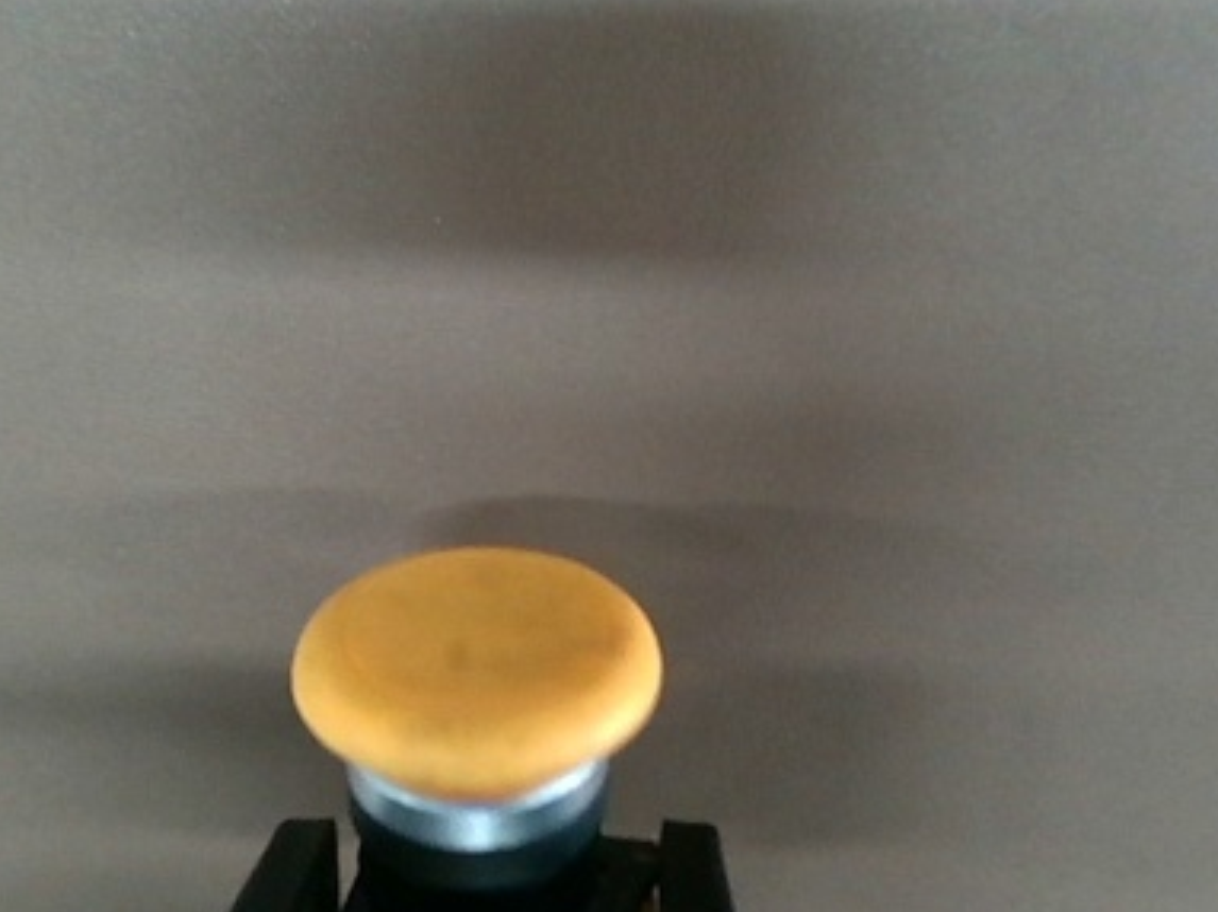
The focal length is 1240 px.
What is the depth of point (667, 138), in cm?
14.9
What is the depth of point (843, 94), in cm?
14.7
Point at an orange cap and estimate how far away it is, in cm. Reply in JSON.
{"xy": [476, 655], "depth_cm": 12.8}
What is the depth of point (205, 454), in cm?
16.5
